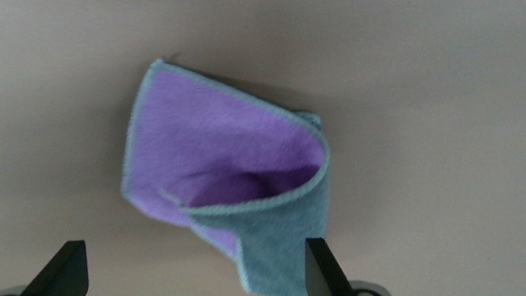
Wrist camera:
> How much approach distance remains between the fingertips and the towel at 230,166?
About 0.092 m
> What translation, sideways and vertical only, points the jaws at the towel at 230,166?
0.017 m to the right, 0.009 m up
